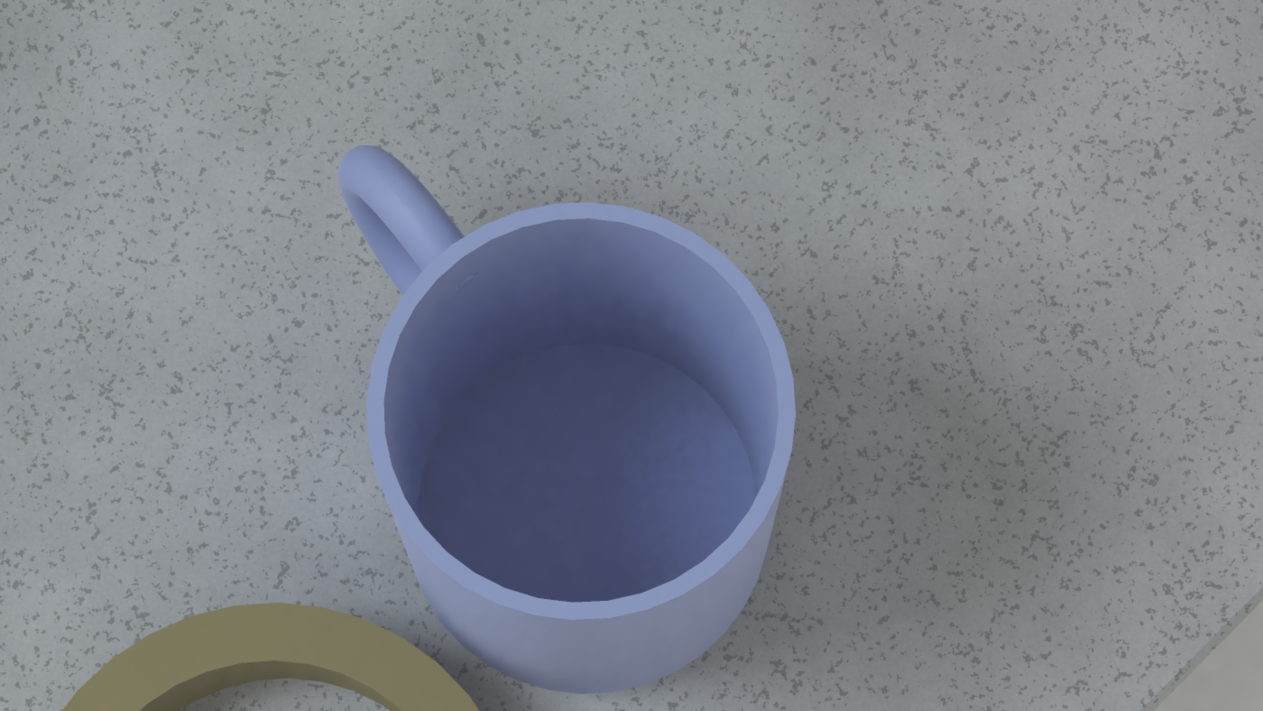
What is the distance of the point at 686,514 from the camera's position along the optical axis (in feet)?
1.966

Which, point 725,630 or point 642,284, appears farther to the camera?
point 725,630

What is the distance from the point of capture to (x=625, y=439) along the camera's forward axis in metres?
0.603

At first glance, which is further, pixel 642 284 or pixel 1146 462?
pixel 1146 462

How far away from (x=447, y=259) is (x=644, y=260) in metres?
0.041

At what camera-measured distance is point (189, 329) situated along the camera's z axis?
0.613 metres

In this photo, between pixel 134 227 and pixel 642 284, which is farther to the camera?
pixel 134 227

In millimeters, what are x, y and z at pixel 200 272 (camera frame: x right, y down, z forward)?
(-90, -17, 616)

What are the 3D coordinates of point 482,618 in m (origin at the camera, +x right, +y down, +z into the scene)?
(-0.027, 0.048, 0.533)

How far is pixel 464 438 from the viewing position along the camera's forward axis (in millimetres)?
603

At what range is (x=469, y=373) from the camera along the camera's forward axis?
0.593 metres

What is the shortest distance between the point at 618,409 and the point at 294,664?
86 mm

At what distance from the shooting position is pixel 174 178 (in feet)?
2.038

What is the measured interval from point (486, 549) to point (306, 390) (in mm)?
51

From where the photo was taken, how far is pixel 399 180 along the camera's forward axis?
0.538 metres

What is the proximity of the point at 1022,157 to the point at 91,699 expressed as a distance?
22.3cm

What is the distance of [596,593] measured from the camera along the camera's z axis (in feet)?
1.952

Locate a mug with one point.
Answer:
(572, 429)
